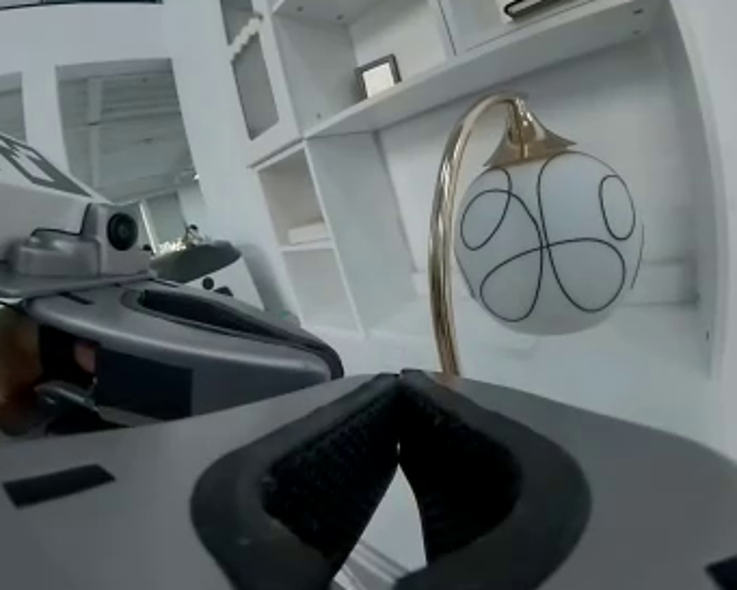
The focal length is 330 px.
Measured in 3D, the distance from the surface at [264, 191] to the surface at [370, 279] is 389 millimeters.
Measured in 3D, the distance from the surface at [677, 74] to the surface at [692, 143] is 109 millimeters.
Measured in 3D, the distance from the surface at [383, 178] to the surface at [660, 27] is 715 millimeters.
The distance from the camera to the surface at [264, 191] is 873 millimeters.
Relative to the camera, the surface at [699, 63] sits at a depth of 186 millimeters.
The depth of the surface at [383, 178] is 854 millimeters.
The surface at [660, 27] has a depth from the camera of 253 millimeters.
